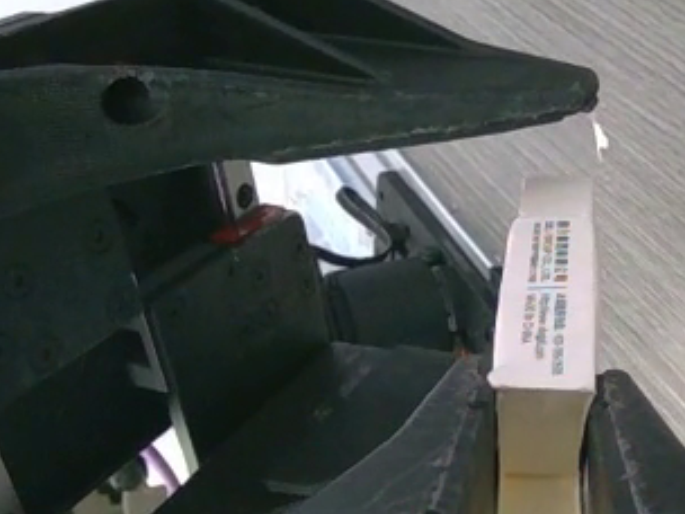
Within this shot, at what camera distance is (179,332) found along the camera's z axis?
213mm

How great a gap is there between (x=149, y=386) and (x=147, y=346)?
0.011 meters

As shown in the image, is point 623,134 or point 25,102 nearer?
point 25,102

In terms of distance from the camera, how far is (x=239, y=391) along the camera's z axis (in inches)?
8.94

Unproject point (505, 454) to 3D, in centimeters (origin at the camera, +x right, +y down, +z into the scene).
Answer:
(2.2, 2.7, 12.9)

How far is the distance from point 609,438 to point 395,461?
0.024 m

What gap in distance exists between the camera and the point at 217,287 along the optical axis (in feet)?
0.724

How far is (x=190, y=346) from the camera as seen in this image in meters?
0.215

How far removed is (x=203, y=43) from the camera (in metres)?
0.196

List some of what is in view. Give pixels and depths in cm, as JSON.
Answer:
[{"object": "small white staple box", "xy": [553, 287], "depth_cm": 14.3}]

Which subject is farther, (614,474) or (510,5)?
(510,5)

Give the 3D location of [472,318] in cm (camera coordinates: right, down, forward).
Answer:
(6.6, 3.1, 49.0)

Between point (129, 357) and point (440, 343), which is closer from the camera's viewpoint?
point (129, 357)

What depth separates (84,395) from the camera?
210 mm

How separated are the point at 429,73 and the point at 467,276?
1.065 feet

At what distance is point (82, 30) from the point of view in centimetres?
17.7

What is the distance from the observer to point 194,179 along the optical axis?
226 millimetres

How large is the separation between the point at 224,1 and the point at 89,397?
83 millimetres
